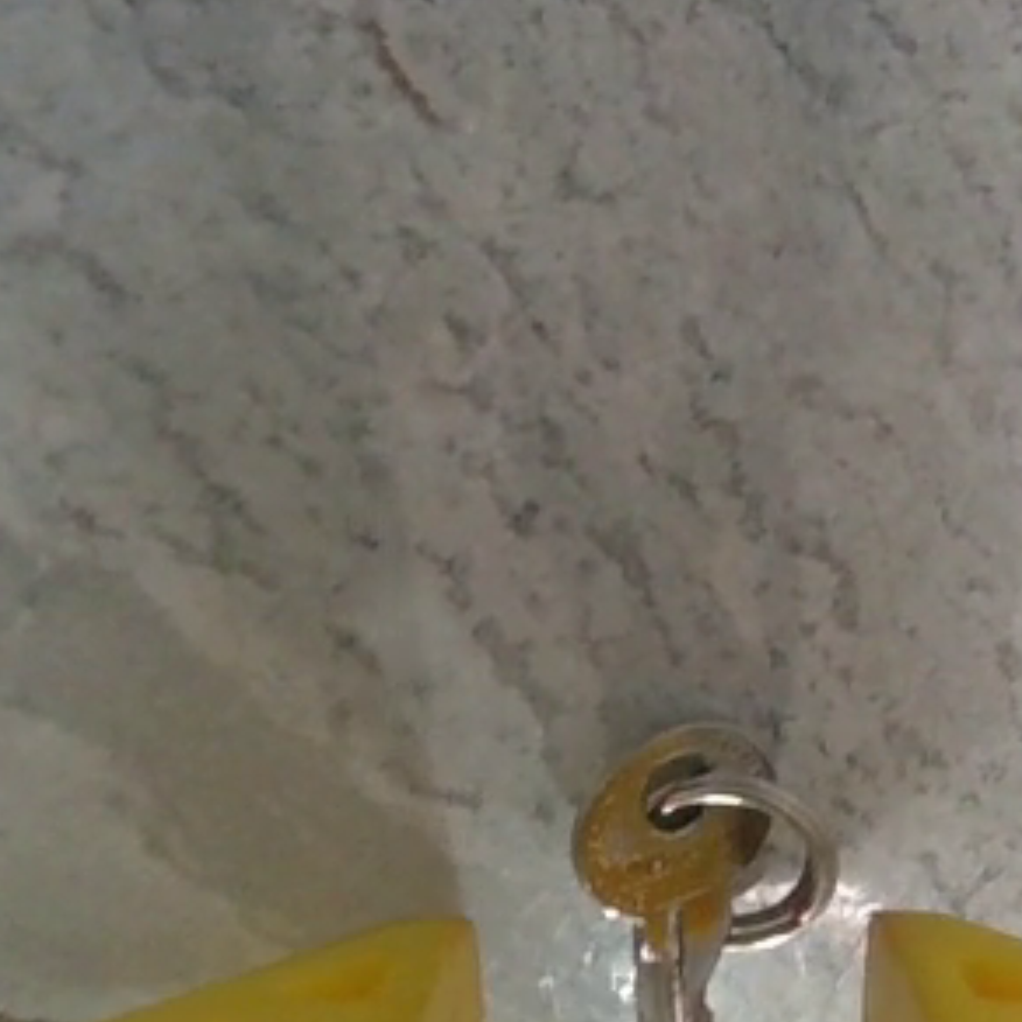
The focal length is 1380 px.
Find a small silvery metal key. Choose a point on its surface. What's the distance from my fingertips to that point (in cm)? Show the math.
Where the fingertips would meet: pixel (670, 991), depth ≈ 9.3 cm
Small silvery metal key: pixel (670, 838), depth ≈ 9.5 cm
Forward = object depth − fingertip depth = 9.5 − 9.3 = 0.2 cm
Right of the fingertips ≈ 0.0 cm
Down from the fingertips ≈ -1.0 cm
Total distance = √(forward² + right² + down²) = √(0.2² + 0.0² + (-1.0)²) = 1.0 cm
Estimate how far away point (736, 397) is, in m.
0.09
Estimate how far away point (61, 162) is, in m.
0.08
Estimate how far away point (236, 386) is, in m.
0.08
